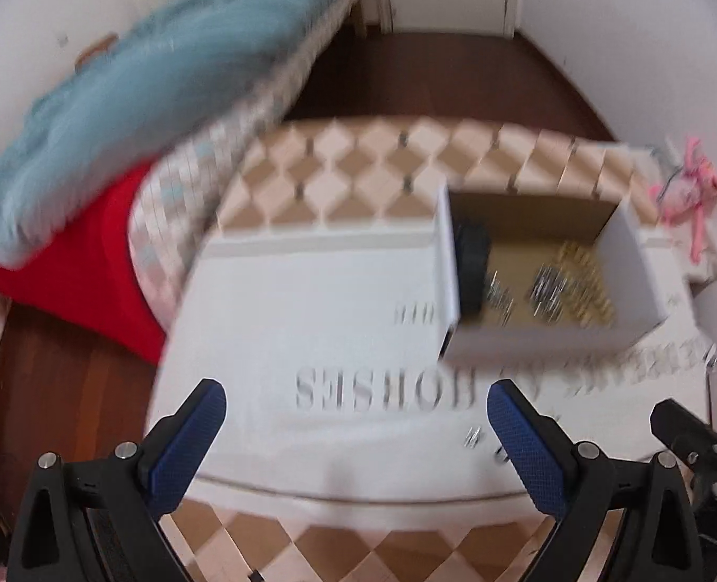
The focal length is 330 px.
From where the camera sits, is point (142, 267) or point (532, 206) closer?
point (532, 206)

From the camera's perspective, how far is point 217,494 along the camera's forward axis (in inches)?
8.30

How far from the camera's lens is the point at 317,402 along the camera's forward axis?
243mm

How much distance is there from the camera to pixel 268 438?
0.233 metres

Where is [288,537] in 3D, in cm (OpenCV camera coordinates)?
(-5.3, 18.9, 19.2)

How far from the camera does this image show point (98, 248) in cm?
32.5

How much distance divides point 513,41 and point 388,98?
4.289 feet

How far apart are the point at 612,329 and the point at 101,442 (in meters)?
1.109

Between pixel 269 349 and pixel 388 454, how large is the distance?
132mm

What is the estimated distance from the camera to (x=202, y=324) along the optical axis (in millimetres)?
287

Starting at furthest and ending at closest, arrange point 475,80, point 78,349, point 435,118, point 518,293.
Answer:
point 475,80
point 435,118
point 78,349
point 518,293

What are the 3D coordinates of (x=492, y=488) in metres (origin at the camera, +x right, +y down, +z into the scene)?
(0.100, 0.146, 0.193)

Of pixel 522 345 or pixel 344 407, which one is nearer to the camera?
pixel 522 345

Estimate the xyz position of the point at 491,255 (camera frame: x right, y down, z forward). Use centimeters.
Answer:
(12.4, -3.3, 28.2)

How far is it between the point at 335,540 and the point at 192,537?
12.8 centimetres

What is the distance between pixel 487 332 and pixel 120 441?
947 mm

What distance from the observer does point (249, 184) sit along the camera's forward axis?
0.371 meters

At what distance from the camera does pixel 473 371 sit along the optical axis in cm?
23.9

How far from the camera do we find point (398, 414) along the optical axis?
0.758ft

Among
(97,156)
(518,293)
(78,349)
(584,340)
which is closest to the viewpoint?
(584,340)

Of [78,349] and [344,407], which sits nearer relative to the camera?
[344,407]

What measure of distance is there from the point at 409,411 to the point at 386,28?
7.782 ft

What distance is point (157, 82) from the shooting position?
0.319m
